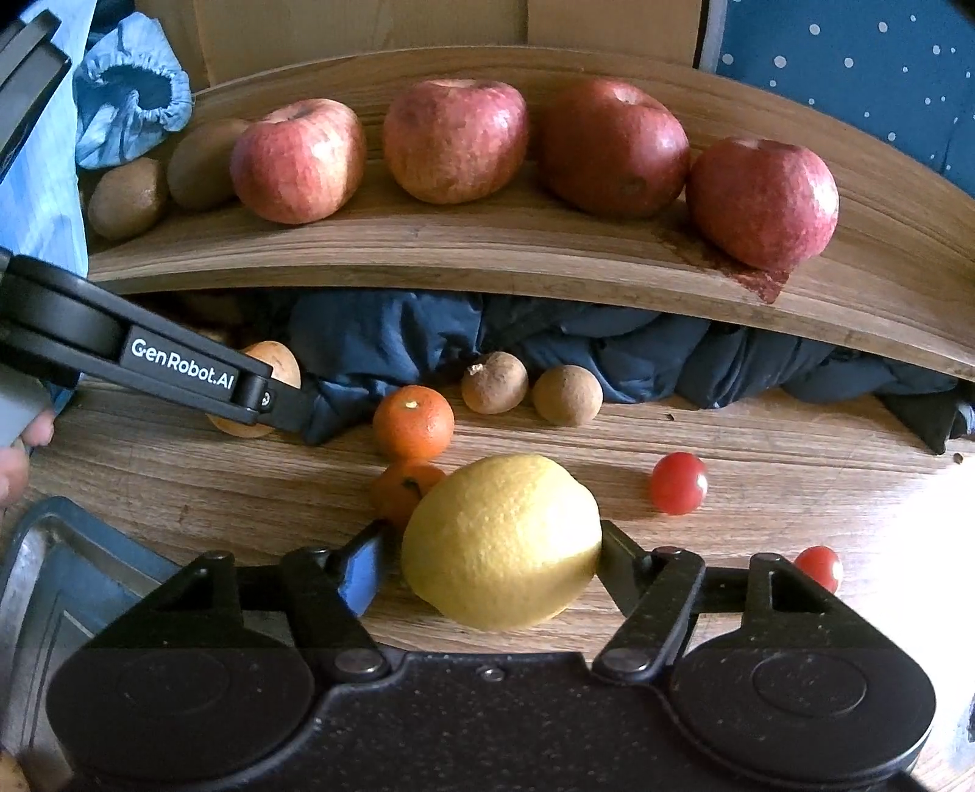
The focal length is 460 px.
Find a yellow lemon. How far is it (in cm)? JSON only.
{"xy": [503, 543], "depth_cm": 10.7}
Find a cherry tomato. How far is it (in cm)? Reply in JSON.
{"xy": [678, 479], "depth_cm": 16.4}
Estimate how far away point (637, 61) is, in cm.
16.6
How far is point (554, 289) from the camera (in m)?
0.165
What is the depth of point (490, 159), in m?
0.161
